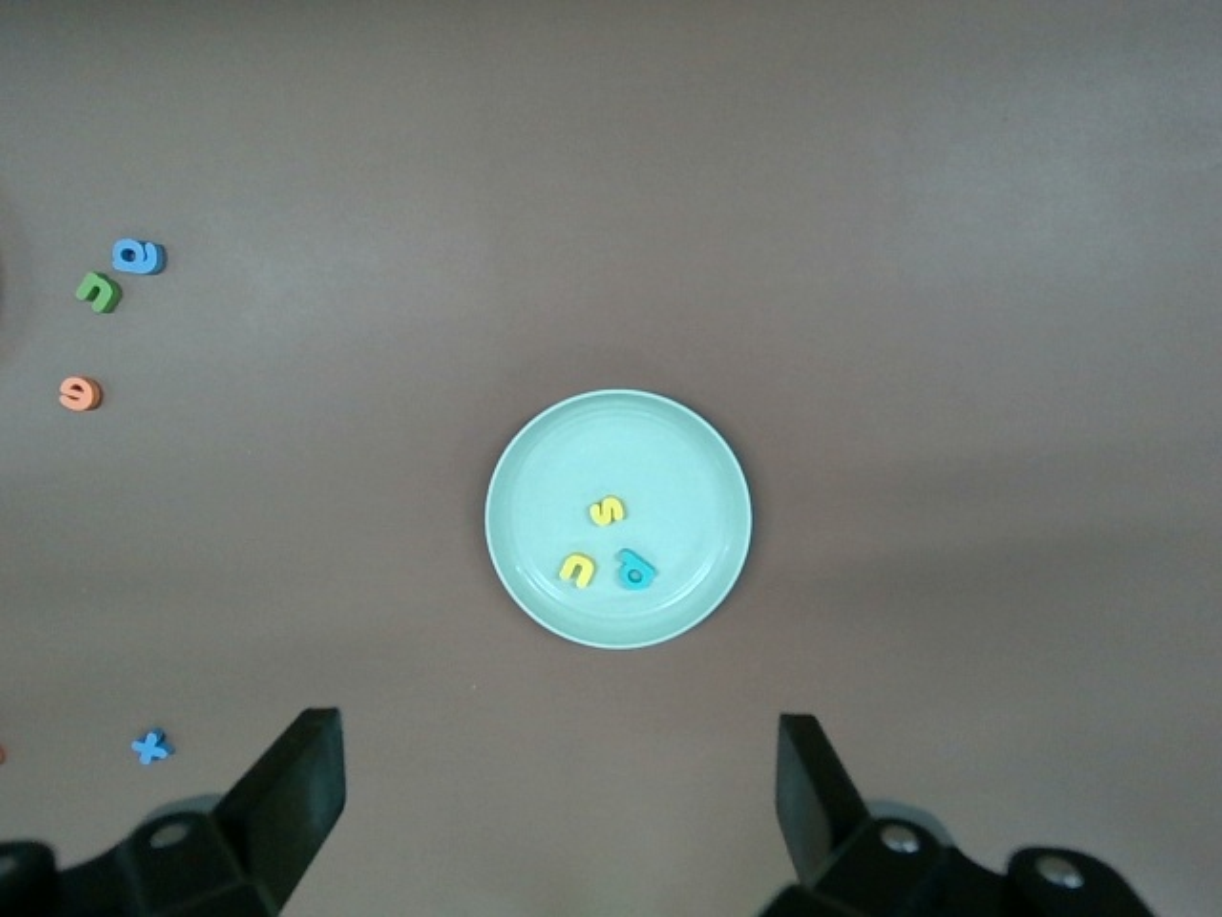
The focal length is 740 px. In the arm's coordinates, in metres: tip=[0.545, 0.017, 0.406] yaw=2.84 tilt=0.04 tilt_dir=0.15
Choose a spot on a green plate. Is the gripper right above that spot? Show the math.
Green plate: pixel (688, 457)
Going straight down, the gripper lands at: (616, 468)
Error right in the image: about 0.055 m
Error up in the image: about 0.008 m
Image right, in the arm's axes = (cos(yaw), sin(yaw)) = (cos(2.84), sin(2.84)) = (-0.955, 0.297)
Image up, in the arm's axes = (-sin(yaw), cos(yaw)) = (-0.297, -0.955)
Move = error right * image right + error up * image up = 0.055 * (-0.955, 0.297) + 0.008 * (-0.297, -0.955) = (-0.055, 0.009) m
New position = tip + move = (0.545, 0.017) + (-0.055, 0.009) = (0.490, 0.026) m
Distance to move = sqrt((-0.055)^2 + 0.009^2) = 0.056 m
Lined up (within 0.02 m)? 0.056 >= 0.02, so no
